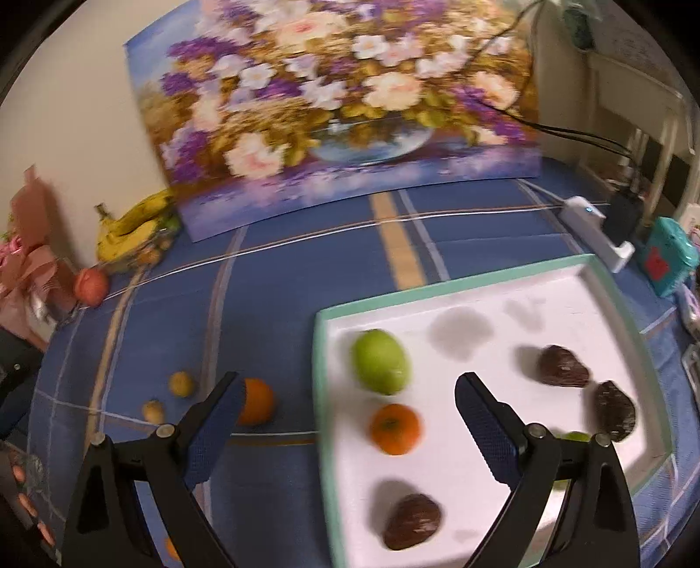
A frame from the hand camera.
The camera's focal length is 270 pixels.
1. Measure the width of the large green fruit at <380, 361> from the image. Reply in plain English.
The breadth of the large green fruit at <380, 361> is about 3.6 centimeters.
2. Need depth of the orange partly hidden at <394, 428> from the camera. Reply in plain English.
The z-distance from the camera to the orange partly hidden at <394, 428> is 15.1 centimeters.
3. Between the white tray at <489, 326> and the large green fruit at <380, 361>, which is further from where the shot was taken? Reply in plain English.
Out of the large green fruit at <380, 361> and the white tray at <489, 326>, the one further from the camera is the white tray.
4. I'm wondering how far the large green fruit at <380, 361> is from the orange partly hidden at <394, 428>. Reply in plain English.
Between the orange partly hidden at <394, 428> and the large green fruit at <380, 361>, the distance is 4.6 centimeters.
